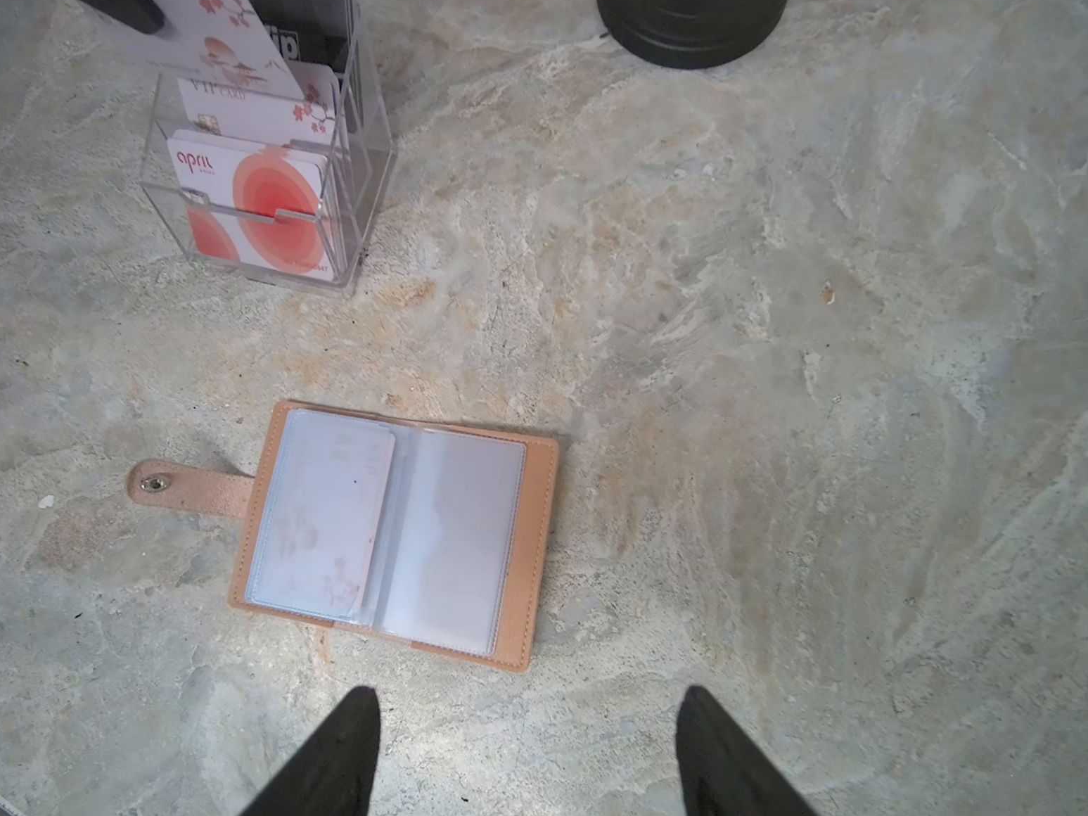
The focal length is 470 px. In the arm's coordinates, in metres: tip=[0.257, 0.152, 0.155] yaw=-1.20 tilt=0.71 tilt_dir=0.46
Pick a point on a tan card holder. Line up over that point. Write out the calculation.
Tan card holder: at (395, 515)
Going straight down, the gripper lands at: (547, 622)
Error right in the image ≈ -0.079 m
Error up in the image ≈ 0.049 m
Image right, in the arm's axes = (cos(yaw), sin(yaw)) = (cos(-1.20), sin(-1.20)) = (0.362, -0.932)
Image up, in the arm's axes = (-sin(yaw), cos(yaw)) = (0.932, 0.362)
Move = error right × image right + error up × image up = -0.079 × (0.362, -0.932) + 0.049 × (0.932, 0.362) = (0.017, 0.091) m
Goal = tip + move = (0.257, 0.152) + (0.017, 0.091) = (0.274, 0.243) m
Length of the move = √(0.017² + 0.091²) = 0.093 m
Lined up before moving (within 0.02 m)? 0.093 ≥ 0.02, so no
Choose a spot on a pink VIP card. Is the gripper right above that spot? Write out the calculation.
Pink VIP card: at (254, 178)
Going straight down, the gripper lands at: (547, 622)
Error right in the image ≈ -0.149 m
Error up in the image ≈ 0.206 m
Image right, in the arm's axes = (cos(yaw), sin(yaw)) = (cos(-1.20), sin(-1.20)) = (0.362, -0.932)
Image up, in the arm's axes = (-sin(yaw), cos(yaw)) = (0.932, 0.362)
Move = error right × image right + error up × image up = -0.149 × (0.362, -0.932) + 0.206 × (0.932, 0.362) = (0.138, 0.213) m
Goal = tip + move = (0.257, 0.152) + (0.138, 0.213) = (0.395, 0.365) m
Length of the move = √(0.138² + 0.213²) = 0.254 m
Lined up (within 0.02 m)? 0.254 ≥ 0.02, so no
